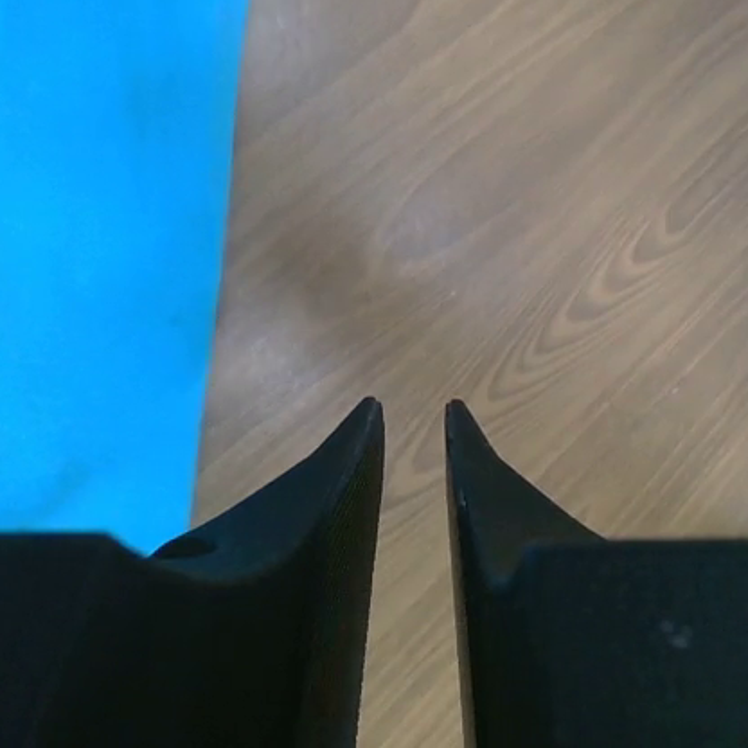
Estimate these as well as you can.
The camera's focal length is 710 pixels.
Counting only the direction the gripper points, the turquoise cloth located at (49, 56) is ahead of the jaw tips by 8.0 cm.
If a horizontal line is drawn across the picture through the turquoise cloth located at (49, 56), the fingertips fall below it.
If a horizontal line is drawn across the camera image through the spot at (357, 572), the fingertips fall above it.
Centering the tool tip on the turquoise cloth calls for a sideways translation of 9.0 cm left.
